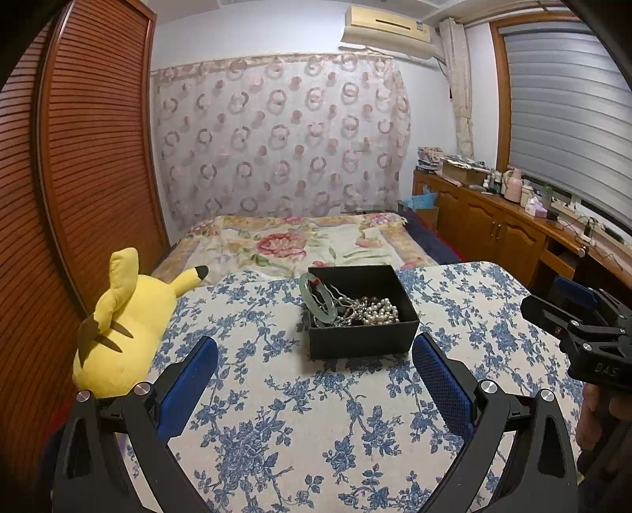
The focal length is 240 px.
Input: Given 1 ft, is the table located at column 356, row 434 nearer the camera than that? Return a boolean.
Output: true
Input: Given 0.5 ft, is the black box located at column 362, row 343 nearer the camera than that? Return a boolean.
Output: false
Input: Given 4 ft, is the spot at column 173, row 170 nearer the camera than that? Return a boolean.
Output: false
Input: Given 3 ft, is the spot at column 304, row 239 nearer the camera than that? Return a boolean.
Output: false
Input: Given 0.5 ft, is the spot at column 420, row 386 nearer the camera than that? Return a boolean.
Output: false
Input: Given 6 ft, is the flowered bed located at column 300, row 244 nearer the camera than that? Return a boolean.
Output: true
